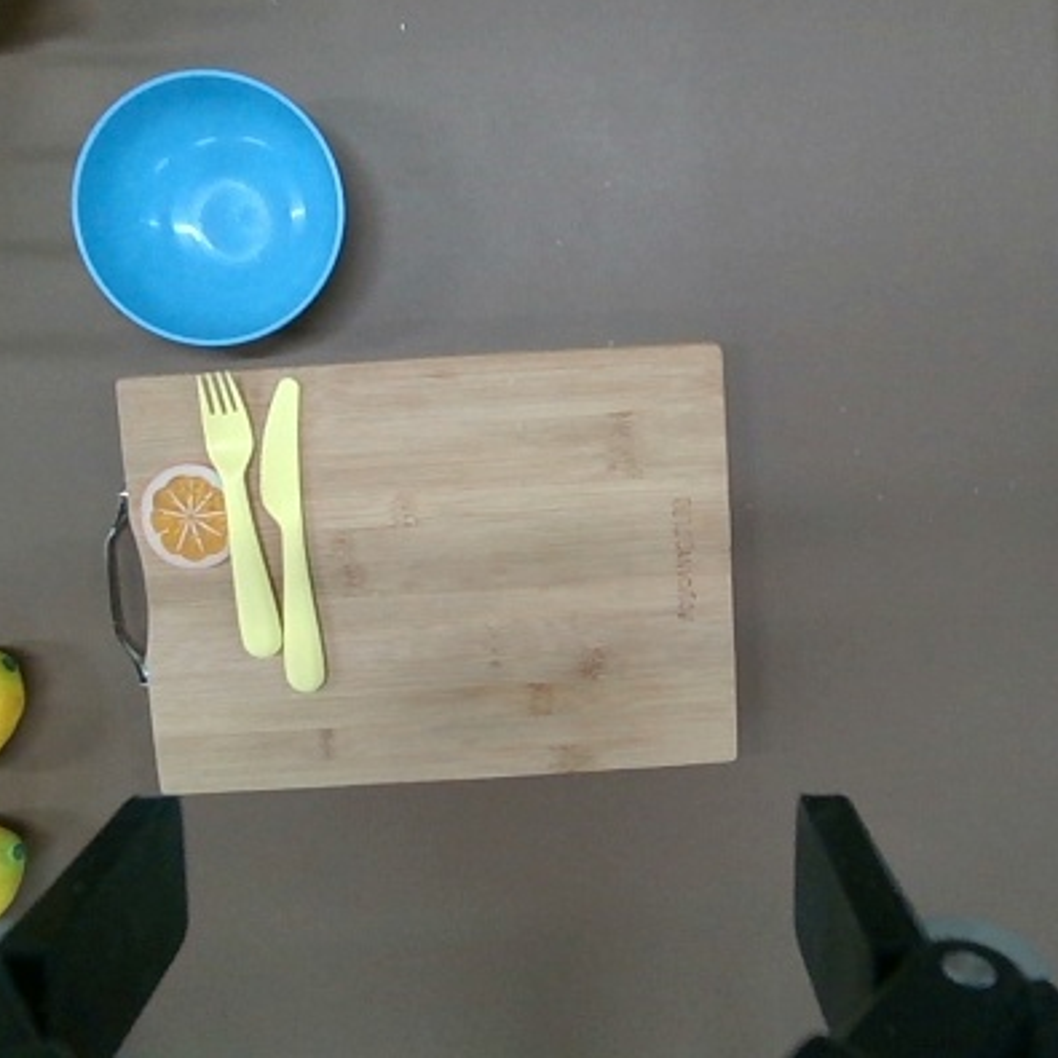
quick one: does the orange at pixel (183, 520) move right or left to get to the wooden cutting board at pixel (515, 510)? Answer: Right.
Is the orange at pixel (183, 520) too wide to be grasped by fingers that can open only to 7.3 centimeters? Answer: No.
